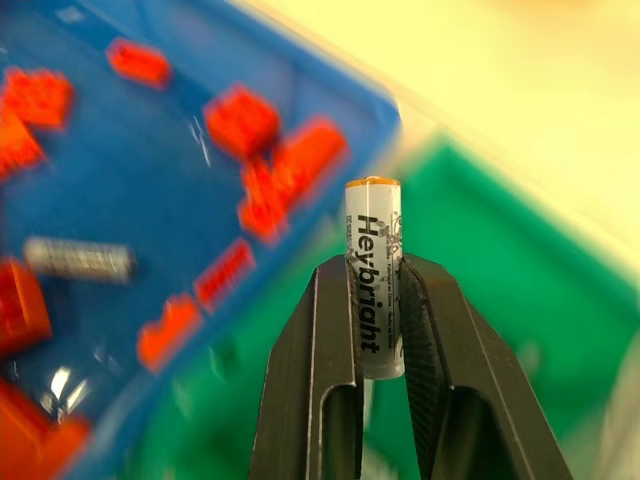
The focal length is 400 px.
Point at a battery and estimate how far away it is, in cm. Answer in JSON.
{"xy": [374, 212], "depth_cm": 9.1}
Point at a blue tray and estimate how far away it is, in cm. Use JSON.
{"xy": [134, 175], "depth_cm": 21.6}
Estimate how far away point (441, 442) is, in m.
0.062
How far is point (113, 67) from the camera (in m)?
0.242
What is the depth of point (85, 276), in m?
0.184
